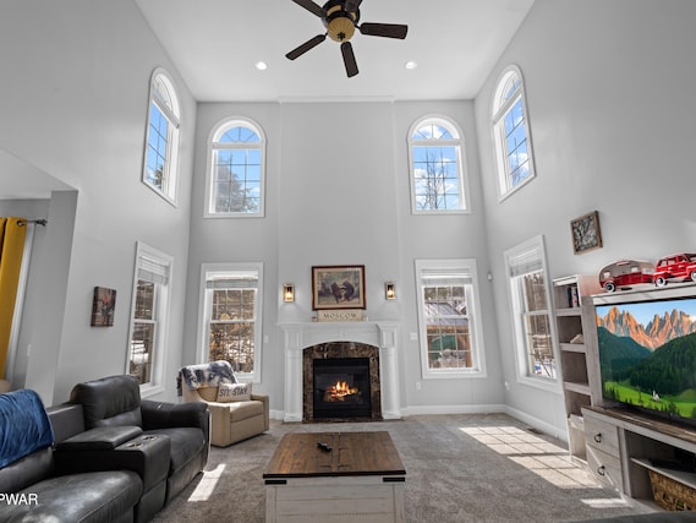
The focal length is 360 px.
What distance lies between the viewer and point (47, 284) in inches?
126

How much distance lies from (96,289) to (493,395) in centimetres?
571

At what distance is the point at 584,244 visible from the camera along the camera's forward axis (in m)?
3.90

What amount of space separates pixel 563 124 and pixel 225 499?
5133 mm

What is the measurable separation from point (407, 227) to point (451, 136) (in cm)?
201

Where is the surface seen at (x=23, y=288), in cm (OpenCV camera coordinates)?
(-326, 27, 356)

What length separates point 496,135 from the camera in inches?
239

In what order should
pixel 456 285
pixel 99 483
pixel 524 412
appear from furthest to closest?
1. pixel 456 285
2. pixel 524 412
3. pixel 99 483

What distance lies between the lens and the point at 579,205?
4.03m

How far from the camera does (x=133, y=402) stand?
3.36 metres

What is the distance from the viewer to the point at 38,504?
6.10 ft

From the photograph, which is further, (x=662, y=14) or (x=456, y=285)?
(x=456, y=285)

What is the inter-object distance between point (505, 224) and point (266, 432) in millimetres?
4627

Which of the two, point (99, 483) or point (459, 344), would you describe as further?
point (459, 344)

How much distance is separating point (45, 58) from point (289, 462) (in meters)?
3.81

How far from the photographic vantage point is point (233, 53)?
17.9 feet

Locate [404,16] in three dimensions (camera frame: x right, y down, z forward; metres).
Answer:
(0.76, -3.33, 4.96)

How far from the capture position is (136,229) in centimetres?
440

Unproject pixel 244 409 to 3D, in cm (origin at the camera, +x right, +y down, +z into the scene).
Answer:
(-128, 181, 441)

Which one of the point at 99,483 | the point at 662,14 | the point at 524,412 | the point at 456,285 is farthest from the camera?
the point at 456,285

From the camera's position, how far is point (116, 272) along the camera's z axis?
13.0 feet

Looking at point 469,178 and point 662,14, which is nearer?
point 662,14

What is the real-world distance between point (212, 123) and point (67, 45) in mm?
3327
